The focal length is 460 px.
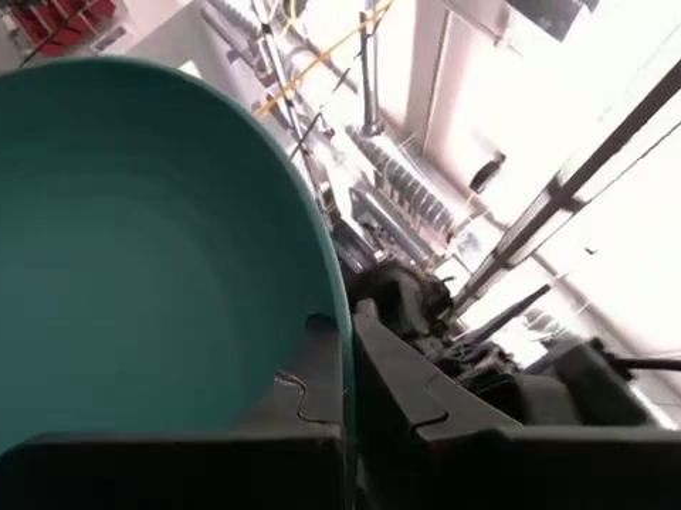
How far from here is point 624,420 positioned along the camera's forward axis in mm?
255

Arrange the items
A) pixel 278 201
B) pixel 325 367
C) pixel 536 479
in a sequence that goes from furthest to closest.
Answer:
pixel 278 201
pixel 325 367
pixel 536 479

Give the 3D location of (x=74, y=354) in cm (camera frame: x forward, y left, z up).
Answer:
(15.5, 9.5, -3.6)

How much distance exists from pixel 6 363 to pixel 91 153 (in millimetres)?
81

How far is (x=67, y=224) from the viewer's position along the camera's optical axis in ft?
0.518

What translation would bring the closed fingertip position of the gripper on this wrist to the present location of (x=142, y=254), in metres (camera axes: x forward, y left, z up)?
(0.048, 0.071, 0.020)

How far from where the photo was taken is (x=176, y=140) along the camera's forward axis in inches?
5.77

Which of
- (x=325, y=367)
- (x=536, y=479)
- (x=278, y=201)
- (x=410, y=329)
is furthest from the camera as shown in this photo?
(x=410, y=329)

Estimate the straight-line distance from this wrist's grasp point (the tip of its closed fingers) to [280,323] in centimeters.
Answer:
3.4

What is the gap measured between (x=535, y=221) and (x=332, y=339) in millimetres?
2674

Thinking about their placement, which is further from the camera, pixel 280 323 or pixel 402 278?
pixel 402 278

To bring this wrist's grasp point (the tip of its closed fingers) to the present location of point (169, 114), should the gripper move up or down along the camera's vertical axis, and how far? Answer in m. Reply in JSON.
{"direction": "up", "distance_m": 0.065}

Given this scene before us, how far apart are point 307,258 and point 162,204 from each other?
64mm

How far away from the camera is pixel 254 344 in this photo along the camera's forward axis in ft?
0.473

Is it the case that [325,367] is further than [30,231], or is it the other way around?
[30,231]

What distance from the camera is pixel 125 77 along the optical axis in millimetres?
140

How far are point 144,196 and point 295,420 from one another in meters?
0.124

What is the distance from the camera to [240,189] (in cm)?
14.1

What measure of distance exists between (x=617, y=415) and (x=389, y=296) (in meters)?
0.135

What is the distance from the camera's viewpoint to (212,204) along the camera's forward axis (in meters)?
0.150

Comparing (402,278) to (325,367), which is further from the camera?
(402,278)

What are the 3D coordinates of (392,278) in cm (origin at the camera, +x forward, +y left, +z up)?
(26.9, -2.9, -1.4)

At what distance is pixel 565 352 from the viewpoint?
0.270m

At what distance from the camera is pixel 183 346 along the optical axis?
0.152 m

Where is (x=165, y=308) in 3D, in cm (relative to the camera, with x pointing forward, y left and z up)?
(15.5, 6.1, -1.9)

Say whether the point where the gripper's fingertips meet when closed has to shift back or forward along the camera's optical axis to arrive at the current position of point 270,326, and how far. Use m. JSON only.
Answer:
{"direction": "forward", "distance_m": 0.031}

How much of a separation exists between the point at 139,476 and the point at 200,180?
0.410 feet
